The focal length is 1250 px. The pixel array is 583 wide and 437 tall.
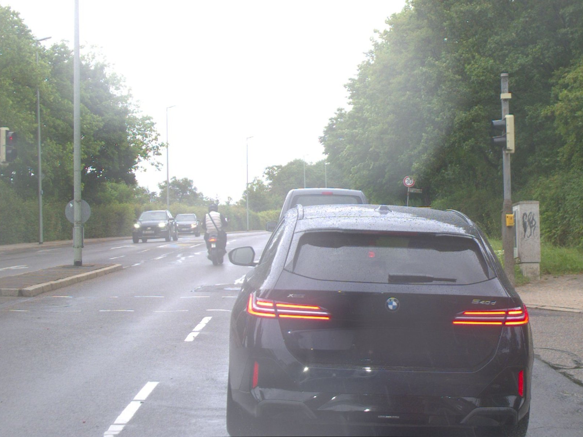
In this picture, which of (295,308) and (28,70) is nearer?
(295,308)

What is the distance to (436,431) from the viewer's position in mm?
6758

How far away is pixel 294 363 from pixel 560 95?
33497mm

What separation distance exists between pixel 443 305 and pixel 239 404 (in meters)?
1.21

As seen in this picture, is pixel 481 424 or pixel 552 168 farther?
pixel 552 168

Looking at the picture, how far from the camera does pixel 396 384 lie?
6.71 m

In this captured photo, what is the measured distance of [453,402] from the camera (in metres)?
6.64

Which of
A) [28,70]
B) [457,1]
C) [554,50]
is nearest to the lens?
[554,50]

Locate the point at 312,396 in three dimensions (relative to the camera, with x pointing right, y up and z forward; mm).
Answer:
(112, -948, 6692)

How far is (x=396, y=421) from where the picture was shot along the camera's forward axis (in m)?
6.67

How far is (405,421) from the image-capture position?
666 centimetres

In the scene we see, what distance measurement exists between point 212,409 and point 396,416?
989 millimetres

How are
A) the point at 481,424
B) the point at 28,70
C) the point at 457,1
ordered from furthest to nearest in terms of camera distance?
the point at 28,70
the point at 457,1
the point at 481,424

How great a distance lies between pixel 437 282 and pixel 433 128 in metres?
37.9

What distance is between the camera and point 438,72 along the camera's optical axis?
134 feet

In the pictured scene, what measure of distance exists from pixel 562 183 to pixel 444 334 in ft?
97.0

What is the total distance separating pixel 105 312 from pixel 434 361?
10761 millimetres

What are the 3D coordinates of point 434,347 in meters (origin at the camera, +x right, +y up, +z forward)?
(0.77, -0.69, 6.69)

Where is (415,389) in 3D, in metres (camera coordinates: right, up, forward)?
(0.66, -0.91, 6.66)

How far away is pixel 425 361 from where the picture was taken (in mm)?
6698

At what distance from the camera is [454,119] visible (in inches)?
1550

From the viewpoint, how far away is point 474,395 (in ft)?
22.2
